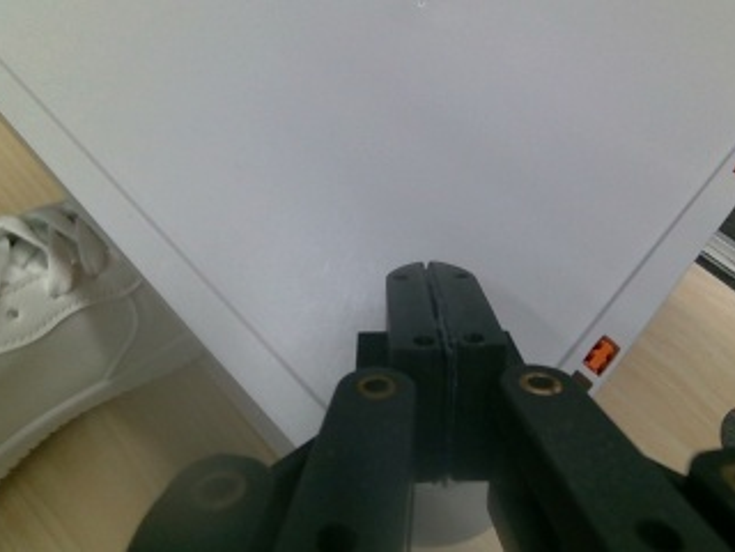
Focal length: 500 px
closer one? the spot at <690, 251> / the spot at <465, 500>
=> Of the spot at <690, 251> and the spot at <465, 500>, nearest the camera position is the spot at <465, 500>.
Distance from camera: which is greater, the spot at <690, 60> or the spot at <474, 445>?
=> Comparing the spot at <690, 60> with the spot at <474, 445>, the object at greater depth is the spot at <690, 60>.
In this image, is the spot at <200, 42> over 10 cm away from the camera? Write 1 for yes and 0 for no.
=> 1
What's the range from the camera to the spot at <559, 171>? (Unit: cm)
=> The spot at <559, 171> is at a depth of 14.3 cm.
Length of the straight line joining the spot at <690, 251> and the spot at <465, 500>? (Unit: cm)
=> The distance separating the spot at <690, 251> and the spot at <465, 500> is roughly 9.3 cm.
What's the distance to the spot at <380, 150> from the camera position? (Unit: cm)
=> The distance from the camera to the spot at <380, 150> is 14.6 cm.
